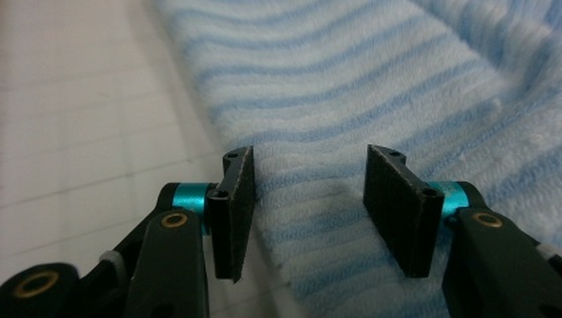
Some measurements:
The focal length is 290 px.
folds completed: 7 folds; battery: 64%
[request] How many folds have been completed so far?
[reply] 7 folds have been completed so far.
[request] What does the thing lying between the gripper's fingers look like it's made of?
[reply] It looks like soft, fuzzy fabric, perhaps terry cloth.
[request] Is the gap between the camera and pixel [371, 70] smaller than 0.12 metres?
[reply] No.
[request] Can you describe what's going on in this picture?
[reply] Two black gripper fingers with shiny teal bands reach in from the bottom of the view, over a pale blue and white striped cloth. The cloth lies on a whitish surface marked with faint grid lines, and it is rumpled toward the upper right.
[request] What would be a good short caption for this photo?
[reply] Robot gripper over a striped cloth
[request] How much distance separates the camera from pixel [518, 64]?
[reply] 0.171 metres.
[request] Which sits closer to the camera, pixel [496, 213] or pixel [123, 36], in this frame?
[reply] Pixel [496, 213].
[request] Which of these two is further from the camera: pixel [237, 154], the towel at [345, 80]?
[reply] The towel at [345, 80].
